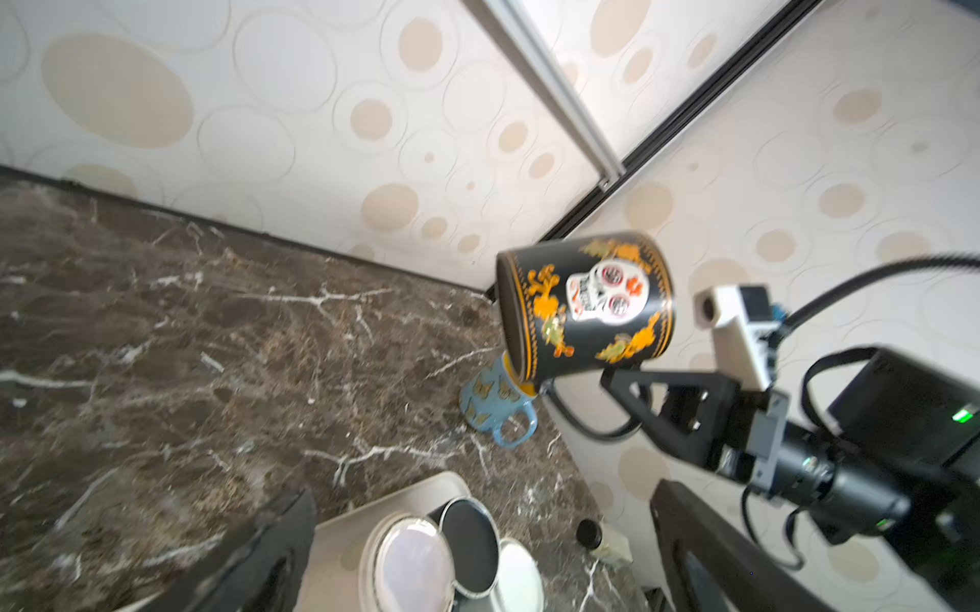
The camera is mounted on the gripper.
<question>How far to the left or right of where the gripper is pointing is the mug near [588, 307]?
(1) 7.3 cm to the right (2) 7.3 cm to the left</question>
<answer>(1)</answer>
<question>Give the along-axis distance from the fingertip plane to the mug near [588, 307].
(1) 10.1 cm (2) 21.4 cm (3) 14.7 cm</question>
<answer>(3)</answer>
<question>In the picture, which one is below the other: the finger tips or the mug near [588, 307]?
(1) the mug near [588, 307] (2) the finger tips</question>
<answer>(2)</answer>
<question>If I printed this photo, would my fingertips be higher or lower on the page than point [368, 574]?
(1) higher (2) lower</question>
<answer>(1)</answer>
